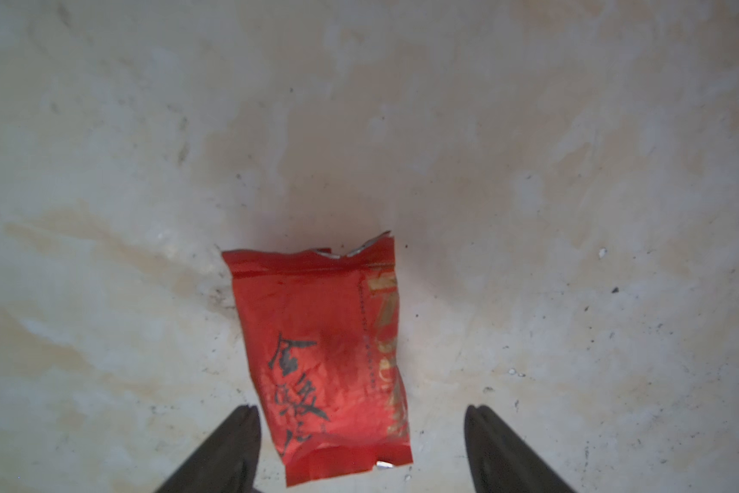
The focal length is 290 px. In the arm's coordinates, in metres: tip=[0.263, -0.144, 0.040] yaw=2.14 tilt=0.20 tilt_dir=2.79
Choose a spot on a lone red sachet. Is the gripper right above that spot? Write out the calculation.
Lone red sachet: pixel (324, 357)
Going straight down, the gripper lands at: (352, 402)
Offset right in the image ≈ -0.009 m
Offset up in the image ≈ 0.016 m
Image right, in the arm's axes = (cos(yaw), sin(yaw)) = (cos(2.14), sin(2.14)) = (-0.539, 0.842)
Image up, in the arm's axes = (-sin(yaw), cos(yaw)) = (-0.842, -0.539)
Move = offset right · image right + offset up · image up = -0.009 · (-0.539, 0.842) + 0.016 · (-0.842, -0.539) = (-0.009, -0.016) m
Goal = tip + move = (0.263, -0.144) + (-0.009, -0.016) = (0.254, -0.160) m
Length of the move = √((-0.009)² + (-0.016)²) = 0.018 m
Lined up (within 0.02 m)? 0.018 < 0.02, so yes
